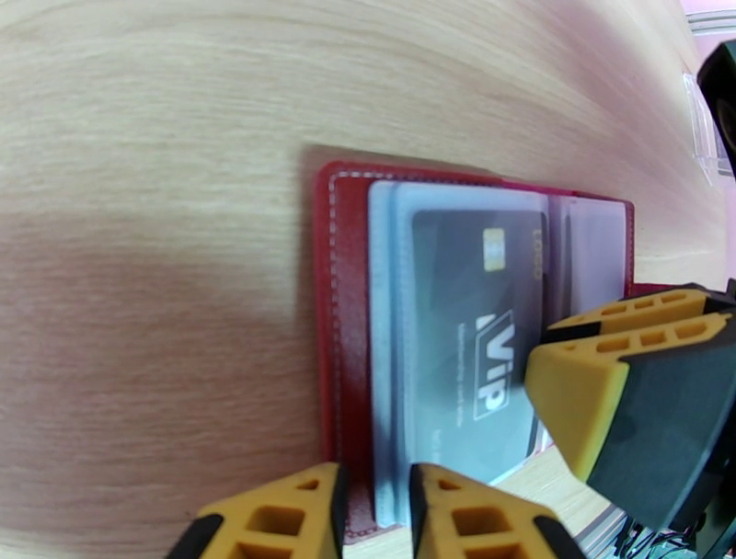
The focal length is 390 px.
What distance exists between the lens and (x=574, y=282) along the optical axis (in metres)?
0.123

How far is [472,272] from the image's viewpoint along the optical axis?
0.096 meters

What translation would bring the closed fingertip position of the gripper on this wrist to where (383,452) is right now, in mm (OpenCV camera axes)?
(0, -7, 2)

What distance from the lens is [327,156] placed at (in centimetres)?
8.5

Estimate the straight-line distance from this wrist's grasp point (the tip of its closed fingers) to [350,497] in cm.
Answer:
1.1

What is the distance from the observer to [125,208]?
0.212 ft

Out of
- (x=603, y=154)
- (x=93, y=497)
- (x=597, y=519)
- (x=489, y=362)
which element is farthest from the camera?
(x=597, y=519)

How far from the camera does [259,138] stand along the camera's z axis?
77 millimetres

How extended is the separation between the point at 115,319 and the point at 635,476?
127 mm

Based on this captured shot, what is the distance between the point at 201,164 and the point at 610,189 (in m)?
0.168

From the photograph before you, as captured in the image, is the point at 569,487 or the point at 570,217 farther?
the point at 569,487

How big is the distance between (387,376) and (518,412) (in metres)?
0.053

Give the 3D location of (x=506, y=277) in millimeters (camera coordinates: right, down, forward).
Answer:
(37, -3, 103)

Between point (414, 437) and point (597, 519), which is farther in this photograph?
point (597, 519)

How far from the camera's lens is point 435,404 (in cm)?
9.5

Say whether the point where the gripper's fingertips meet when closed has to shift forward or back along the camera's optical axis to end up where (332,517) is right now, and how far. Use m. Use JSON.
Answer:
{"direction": "back", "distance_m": 0.019}

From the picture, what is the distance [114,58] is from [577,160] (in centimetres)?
15.9

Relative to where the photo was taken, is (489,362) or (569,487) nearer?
(489,362)

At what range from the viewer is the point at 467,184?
9.7cm

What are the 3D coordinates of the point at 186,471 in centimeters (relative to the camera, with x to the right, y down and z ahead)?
(-4.4, 4.3, 7.5)

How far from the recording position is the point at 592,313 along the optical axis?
118mm

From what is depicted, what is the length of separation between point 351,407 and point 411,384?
0.60 inches

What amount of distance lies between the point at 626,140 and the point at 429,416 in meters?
0.176

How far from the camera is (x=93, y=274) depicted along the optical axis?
0.062 m

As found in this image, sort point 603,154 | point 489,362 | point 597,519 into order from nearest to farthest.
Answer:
1. point 489,362
2. point 603,154
3. point 597,519

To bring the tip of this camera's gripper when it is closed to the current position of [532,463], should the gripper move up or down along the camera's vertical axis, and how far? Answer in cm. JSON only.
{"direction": "down", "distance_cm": 2.6}

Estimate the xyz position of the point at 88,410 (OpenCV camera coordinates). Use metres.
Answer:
(-0.062, 0.027, 0.063)
